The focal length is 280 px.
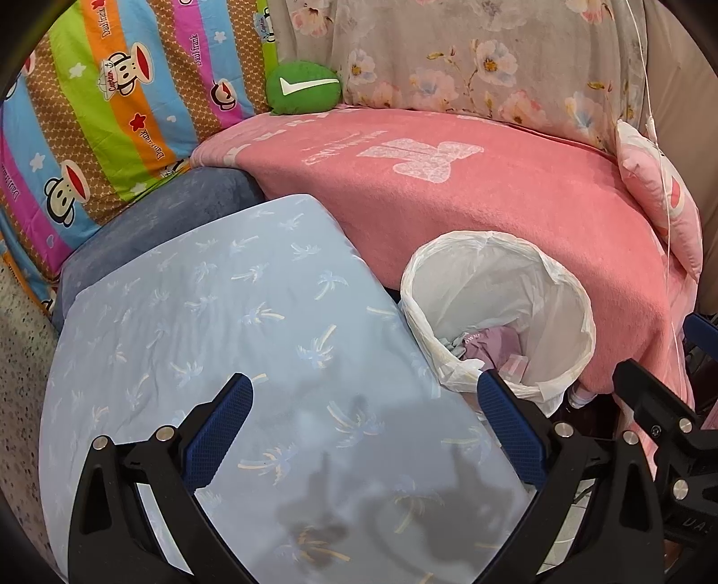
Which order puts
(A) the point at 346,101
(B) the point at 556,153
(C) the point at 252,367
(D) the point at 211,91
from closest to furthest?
(C) the point at 252,367 → (B) the point at 556,153 → (D) the point at 211,91 → (A) the point at 346,101

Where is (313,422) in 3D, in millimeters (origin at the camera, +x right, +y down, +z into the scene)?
(-47, 114, 224)

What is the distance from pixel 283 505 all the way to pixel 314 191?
56.6 cm

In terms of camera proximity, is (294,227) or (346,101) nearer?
(294,227)

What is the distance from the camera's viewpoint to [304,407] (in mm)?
234

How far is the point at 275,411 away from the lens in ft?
0.760

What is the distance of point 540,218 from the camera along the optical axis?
358 mm

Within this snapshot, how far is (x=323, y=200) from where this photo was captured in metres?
0.567

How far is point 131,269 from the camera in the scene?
1.387ft

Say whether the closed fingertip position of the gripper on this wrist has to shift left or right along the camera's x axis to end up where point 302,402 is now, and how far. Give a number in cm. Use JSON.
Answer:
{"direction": "left", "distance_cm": 5.8}

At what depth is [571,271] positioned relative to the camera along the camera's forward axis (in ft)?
1.047

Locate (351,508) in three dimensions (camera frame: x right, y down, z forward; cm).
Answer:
(-1.1, 16.8, 16.9)

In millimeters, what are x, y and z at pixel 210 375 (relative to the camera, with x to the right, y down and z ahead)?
(-170, 89, 259)

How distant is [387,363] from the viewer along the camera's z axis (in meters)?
0.261

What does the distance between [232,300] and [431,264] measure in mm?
272

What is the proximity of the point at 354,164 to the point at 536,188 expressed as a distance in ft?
1.181

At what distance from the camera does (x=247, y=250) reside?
1.344 feet

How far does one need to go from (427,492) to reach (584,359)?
206mm

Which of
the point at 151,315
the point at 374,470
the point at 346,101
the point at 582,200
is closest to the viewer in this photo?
the point at 374,470

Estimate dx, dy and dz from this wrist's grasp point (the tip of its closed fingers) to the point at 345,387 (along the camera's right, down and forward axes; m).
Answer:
(-0.018, 0.052, 0.116)

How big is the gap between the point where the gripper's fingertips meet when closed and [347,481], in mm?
129

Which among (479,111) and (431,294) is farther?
(479,111)

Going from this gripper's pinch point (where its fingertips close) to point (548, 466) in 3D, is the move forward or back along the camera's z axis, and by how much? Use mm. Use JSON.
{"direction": "back", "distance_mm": 76}

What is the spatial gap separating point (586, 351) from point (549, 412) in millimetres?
91

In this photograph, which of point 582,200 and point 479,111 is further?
point 479,111

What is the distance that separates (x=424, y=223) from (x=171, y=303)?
42.6 centimetres

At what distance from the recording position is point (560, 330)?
31.5cm
